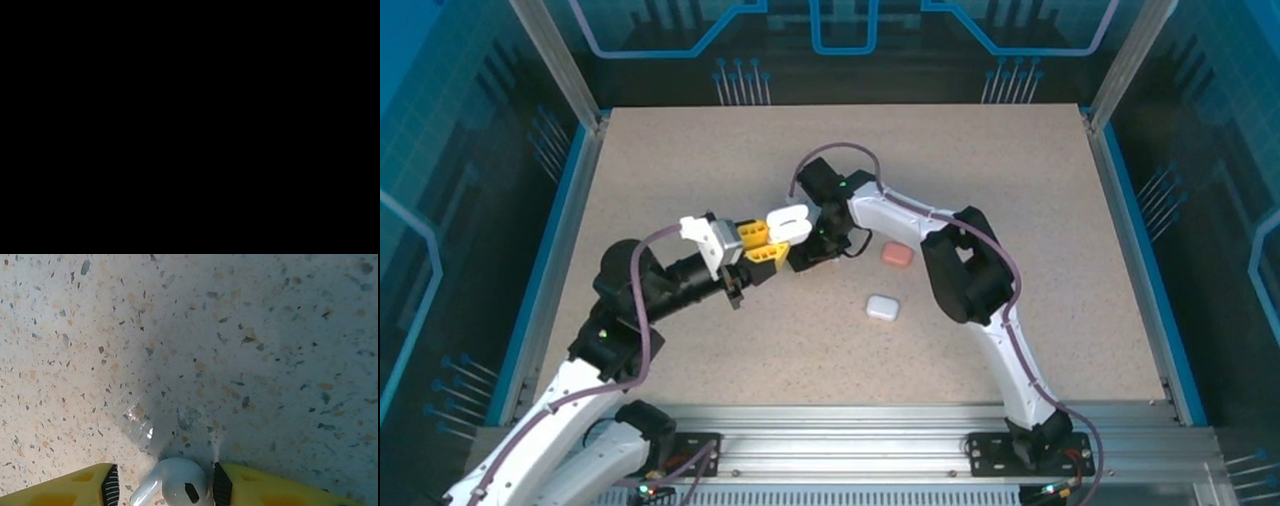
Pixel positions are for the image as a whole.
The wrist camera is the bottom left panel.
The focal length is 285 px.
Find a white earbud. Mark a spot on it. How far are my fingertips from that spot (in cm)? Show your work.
Where the fingertips would meet: at (165, 477), depth ≈ 9.3 cm
White earbud: at (184, 487), depth ≈ 8.9 cm
Ahead = object depth − fingertip depth = 8.9 − 9.3 = -0.4 cm
Right of the fingertips ≈ 0.6 cm
Down from the fingertips ≈ 0.2 cm
Straight-line distance = √(ahead² + right² + down²) = √((-0.4)² + 0.6² + 0.2²) = 0.7 cm
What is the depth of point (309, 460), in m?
0.081
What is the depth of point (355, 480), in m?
0.077
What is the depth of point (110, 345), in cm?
10.2
